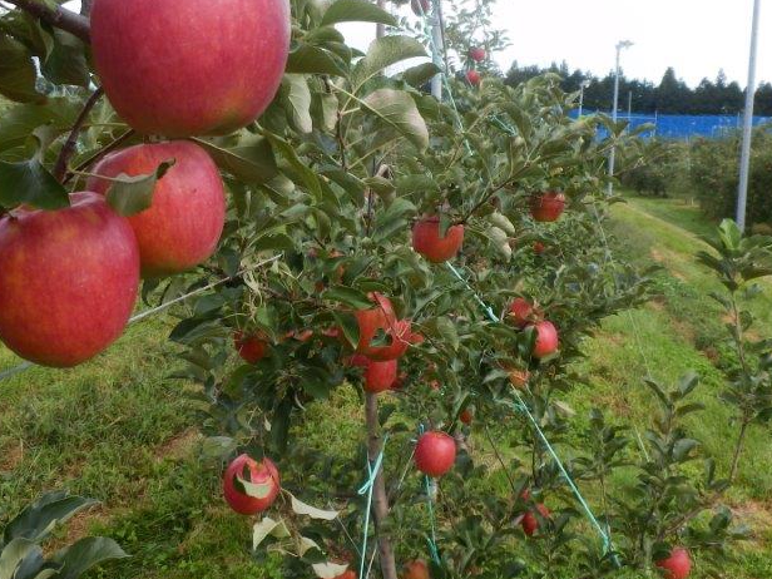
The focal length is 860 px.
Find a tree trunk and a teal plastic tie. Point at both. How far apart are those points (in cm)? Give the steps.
Tree trunk: pixel (381, 503), depth ≈ 174.4 cm
Teal plastic tie: pixel (568, 479), depth ≈ 172.3 cm
Difference across the image ≈ 37.9 cm
Depth difference = 174.4 - 172.3 = 2.1 cm
Straight-line distance = sqrt(difference across the image^2 + depth difference^2) = sqrt(37.9^2 + 2.1^2) = 38.0 cm
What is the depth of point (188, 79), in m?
0.703
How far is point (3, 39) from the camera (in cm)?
73.1
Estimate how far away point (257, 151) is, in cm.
86.1
